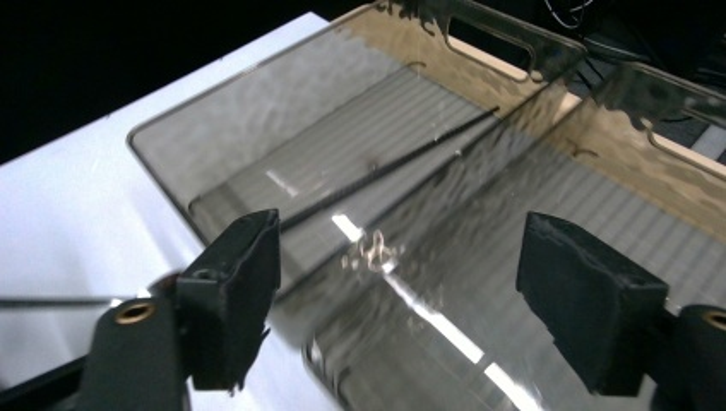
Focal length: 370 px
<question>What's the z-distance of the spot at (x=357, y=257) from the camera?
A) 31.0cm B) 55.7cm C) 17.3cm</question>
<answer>C) 17.3cm</answer>
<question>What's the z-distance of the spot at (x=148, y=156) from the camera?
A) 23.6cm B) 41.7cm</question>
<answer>A) 23.6cm</answer>
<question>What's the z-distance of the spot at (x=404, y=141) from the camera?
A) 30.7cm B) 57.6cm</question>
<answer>A) 30.7cm</answer>
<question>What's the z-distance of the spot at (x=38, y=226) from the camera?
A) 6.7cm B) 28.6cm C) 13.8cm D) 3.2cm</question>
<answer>B) 28.6cm</answer>
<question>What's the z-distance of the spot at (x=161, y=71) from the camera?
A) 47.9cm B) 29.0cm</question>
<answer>A) 47.9cm</answer>
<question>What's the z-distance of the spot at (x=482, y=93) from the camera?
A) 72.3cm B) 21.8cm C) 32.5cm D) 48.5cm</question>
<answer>C) 32.5cm</answer>
